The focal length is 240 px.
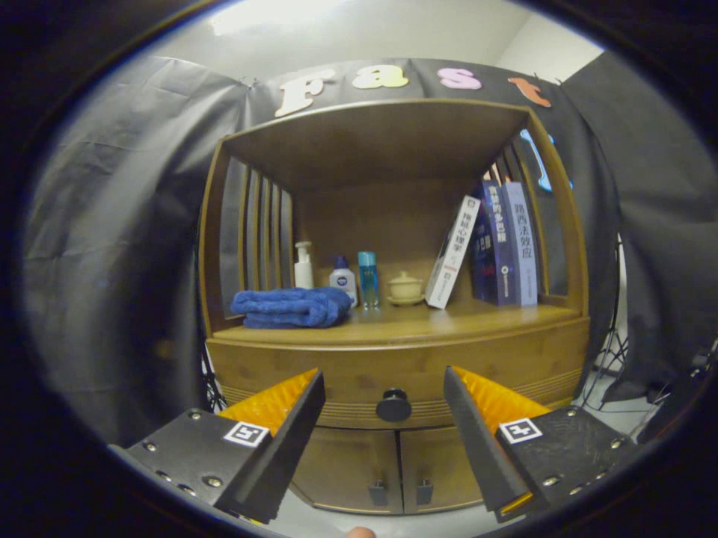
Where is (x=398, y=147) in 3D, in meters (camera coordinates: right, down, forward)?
(0.074, -0.294, 0.450)

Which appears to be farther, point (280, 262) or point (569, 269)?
point (280, 262)

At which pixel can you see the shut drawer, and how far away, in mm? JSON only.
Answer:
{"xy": [357, 376], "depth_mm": 258}

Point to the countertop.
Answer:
[426, 317]

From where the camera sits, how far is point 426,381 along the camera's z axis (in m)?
0.244

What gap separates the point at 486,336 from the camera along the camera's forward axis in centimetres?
24.3

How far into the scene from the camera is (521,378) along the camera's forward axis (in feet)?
0.730

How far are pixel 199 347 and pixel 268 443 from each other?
2.569 feet

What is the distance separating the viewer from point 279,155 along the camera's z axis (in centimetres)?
44.0

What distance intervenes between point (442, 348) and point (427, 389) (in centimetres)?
6.2

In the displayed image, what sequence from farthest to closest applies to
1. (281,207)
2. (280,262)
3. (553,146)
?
(281,207)
(280,262)
(553,146)

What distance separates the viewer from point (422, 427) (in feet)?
0.774

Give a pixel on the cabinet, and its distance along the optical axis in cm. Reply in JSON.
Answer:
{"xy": [396, 456], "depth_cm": 23.6}

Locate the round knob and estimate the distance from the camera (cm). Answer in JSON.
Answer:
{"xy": [393, 406], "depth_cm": 21.4}

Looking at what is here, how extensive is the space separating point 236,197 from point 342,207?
428 millimetres

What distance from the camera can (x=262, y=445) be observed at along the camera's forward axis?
58 mm

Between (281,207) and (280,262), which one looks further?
(281,207)

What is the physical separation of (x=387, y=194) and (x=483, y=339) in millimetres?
526

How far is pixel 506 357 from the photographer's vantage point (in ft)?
0.751

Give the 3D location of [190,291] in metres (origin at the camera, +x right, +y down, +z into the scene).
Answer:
(-0.553, 0.075, 0.655)

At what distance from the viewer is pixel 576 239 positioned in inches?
9.08
